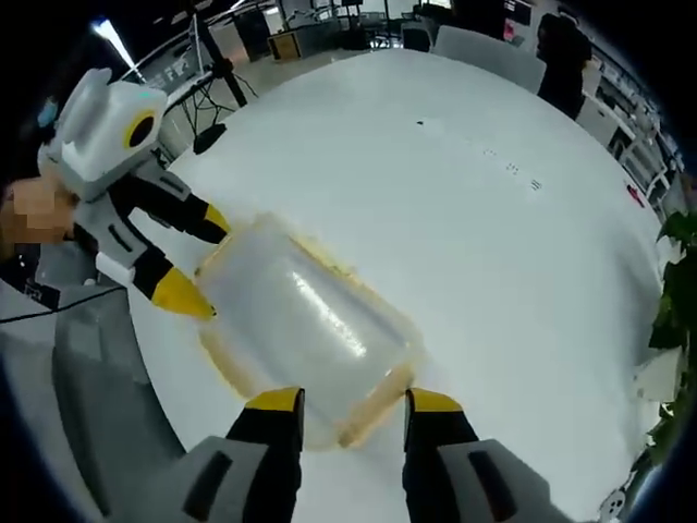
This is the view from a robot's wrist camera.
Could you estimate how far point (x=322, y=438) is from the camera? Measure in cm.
In camera coordinates, point (x=322, y=438) has a depth of 17.6 centimeters.
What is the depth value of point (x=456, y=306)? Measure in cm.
Seen from the camera, point (x=456, y=306) lies at a depth of 20.4 centimeters.
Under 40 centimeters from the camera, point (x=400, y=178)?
Yes.
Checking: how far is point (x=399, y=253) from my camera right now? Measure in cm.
The camera sees point (x=399, y=253) at a depth of 23.3 centimeters.
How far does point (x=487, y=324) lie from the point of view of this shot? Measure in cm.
The depth of point (x=487, y=324) is 19.2 centimeters.
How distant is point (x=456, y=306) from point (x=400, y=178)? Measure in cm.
The 3D distance between point (x=400, y=178) and point (x=456, y=306) comes to 17.4 centimeters.
